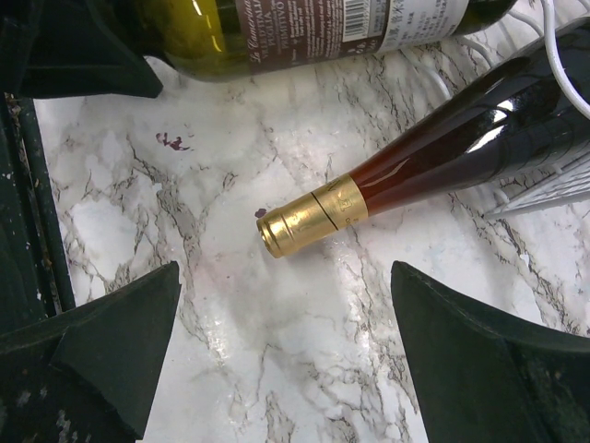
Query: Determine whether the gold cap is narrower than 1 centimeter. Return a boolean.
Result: false
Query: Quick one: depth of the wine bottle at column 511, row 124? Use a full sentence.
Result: The wine bottle at column 511, row 124 lies at roughly 19.8 centimeters from the camera.
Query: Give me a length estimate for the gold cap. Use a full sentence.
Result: Judging from the image, the gold cap is about 6.2 centimeters long.
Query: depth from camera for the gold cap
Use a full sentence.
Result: The camera is separated from the gold cap by 20.7 centimeters.
